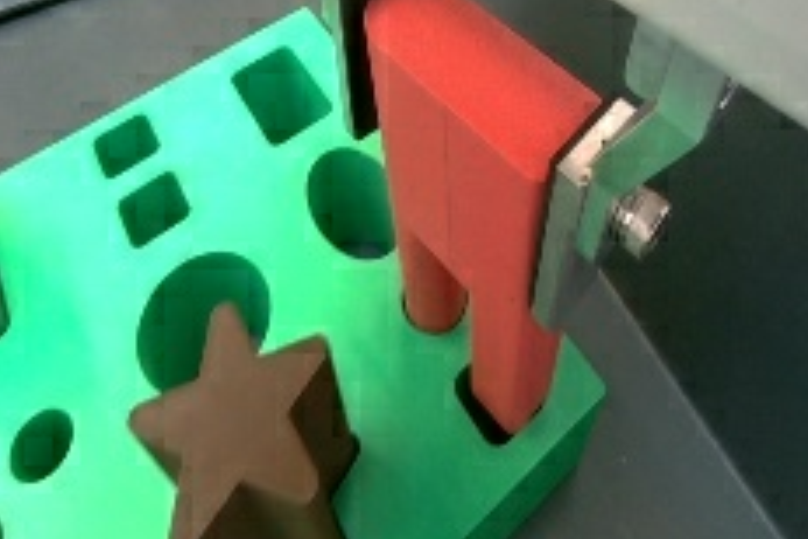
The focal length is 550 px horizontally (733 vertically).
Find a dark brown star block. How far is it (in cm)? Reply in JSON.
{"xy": [257, 449], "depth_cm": 13.7}
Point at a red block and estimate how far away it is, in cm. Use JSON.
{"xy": [473, 117], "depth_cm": 11.6}
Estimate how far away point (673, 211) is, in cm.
24.2
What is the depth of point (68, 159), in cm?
25.7
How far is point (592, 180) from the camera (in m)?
0.105
